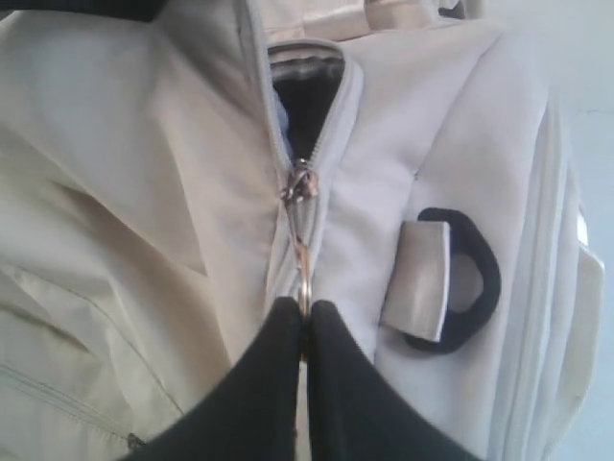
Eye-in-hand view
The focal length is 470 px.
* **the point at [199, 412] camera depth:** 0.070 metres
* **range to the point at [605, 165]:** 0.332 metres
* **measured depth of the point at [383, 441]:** 0.064 metres
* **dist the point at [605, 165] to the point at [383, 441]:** 0.339 metres
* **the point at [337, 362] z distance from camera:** 0.087 metres
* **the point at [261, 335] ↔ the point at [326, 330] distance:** 0.014 metres
